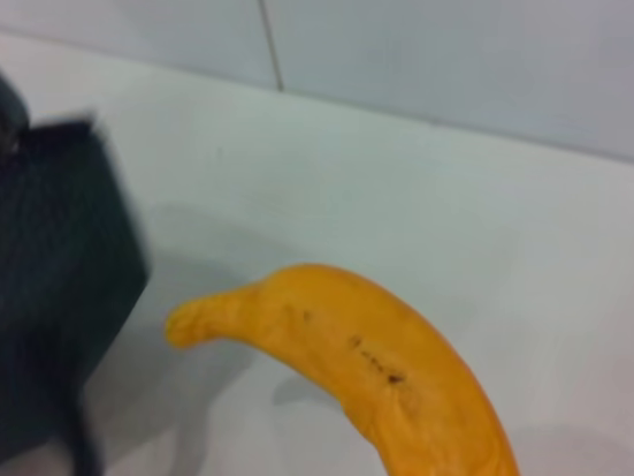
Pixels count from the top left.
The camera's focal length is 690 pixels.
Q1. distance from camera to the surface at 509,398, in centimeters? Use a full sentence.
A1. The camera is separated from the surface at 509,398 by 32.5 centimeters.

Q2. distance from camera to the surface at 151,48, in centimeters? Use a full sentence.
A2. The camera is separated from the surface at 151,48 by 54.7 centimeters.

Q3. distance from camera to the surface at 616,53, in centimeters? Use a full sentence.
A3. The camera is separated from the surface at 616,53 by 35.5 centimeters.

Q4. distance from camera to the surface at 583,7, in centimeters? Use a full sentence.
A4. The camera is separated from the surface at 583,7 by 34.6 centimeters.

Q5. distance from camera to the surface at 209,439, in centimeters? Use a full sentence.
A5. The camera is separated from the surface at 209,439 by 33.2 centimeters.

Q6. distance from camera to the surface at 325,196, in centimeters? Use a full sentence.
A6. The camera is separated from the surface at 325,196 by 43.1 centimeters.

